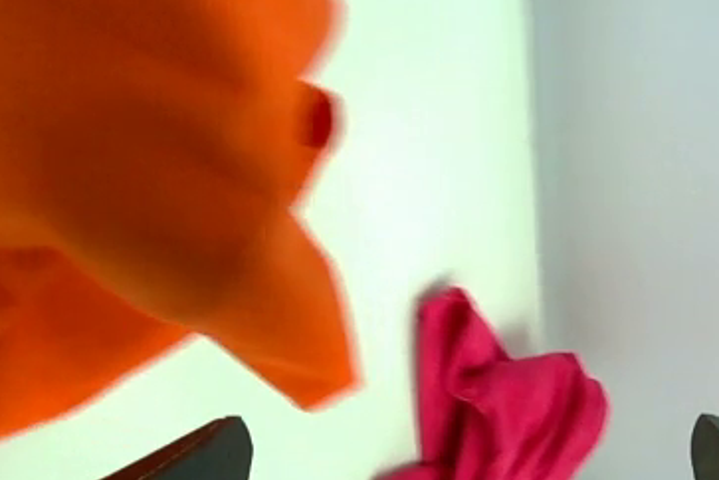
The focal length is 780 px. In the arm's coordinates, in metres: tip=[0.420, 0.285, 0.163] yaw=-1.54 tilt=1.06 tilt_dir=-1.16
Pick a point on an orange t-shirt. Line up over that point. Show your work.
Orange t-shirt: at (82, 125)
Where the gripper would land: (285, 365)
Offset right in the picture ~ -0.023 m
Offset up in the picture ~ 0.057 m
Picture right, in the arm's axes = (cos(yaw), sin(yaw)) = (cos(-1.54), sin(-1.54)) = (0.031, -1.000)
Picture up, in the arm's axes = (-sin(yaw), cos(yaw)) = (1.000, 0.031)
Move = offset right * picture right + offset up * picture up = -0.023 * (0.031, -1.000) + 0.057 * (1.000, 0.031) = (0.056, 0.025) m
Goal = tip + move = (0.420, 0.285) + (0.056, 0.025) = (0.476, 0.310) m
Length of the move = sqrt(0.056**2 + 0.025**2) = 0.061 m
Lined up before moving (within 0.02 m)? 0.061 >= 0.02, so no
